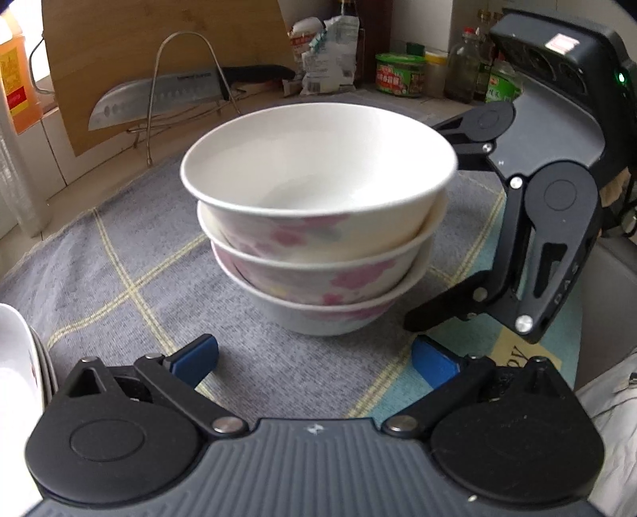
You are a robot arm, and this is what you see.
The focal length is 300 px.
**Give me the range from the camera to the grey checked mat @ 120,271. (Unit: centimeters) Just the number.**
18.5

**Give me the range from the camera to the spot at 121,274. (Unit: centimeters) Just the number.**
18.3

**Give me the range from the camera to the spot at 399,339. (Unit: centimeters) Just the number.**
15.6

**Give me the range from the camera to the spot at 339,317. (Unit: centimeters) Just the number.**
11.6

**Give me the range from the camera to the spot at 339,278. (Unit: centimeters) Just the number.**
9.5

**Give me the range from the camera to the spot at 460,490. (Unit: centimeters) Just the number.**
3.5

